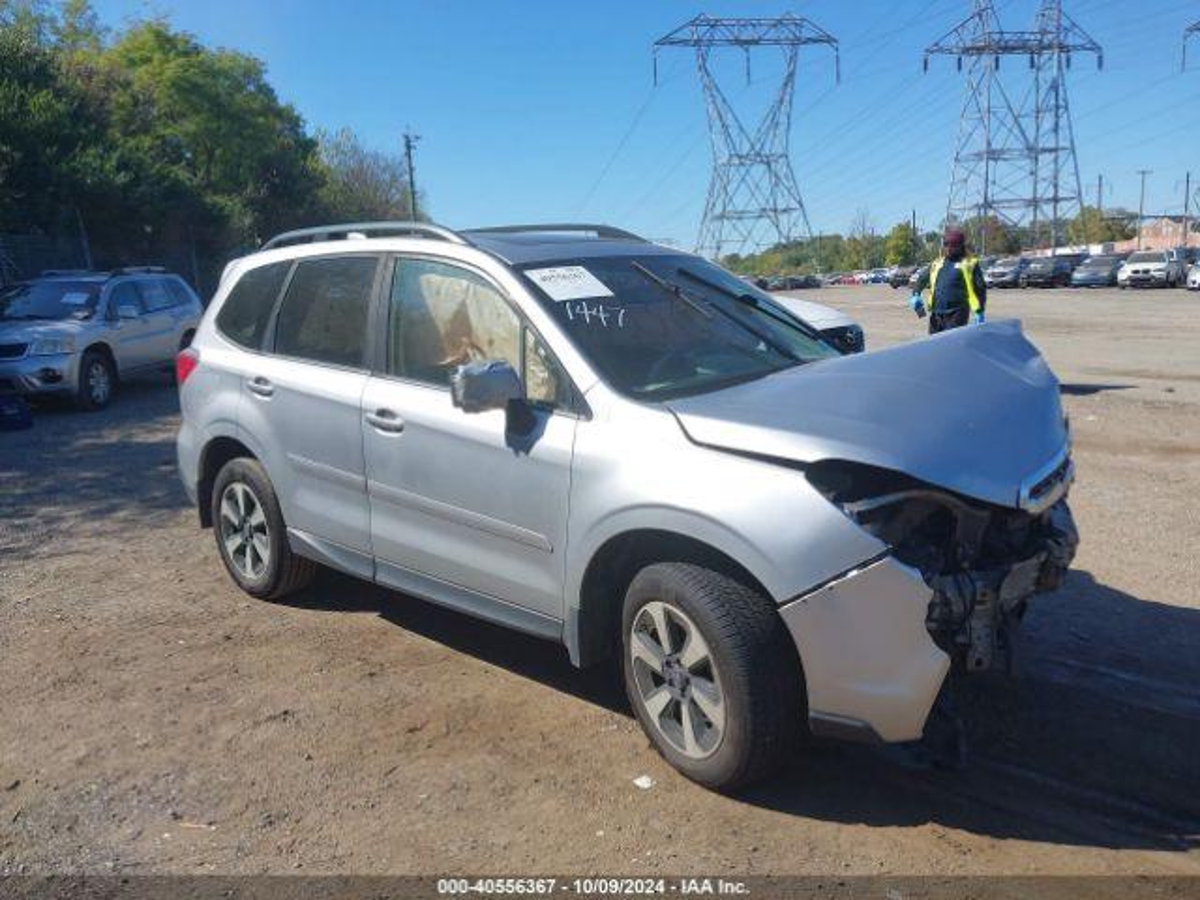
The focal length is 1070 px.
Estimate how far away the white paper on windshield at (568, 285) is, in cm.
430.5
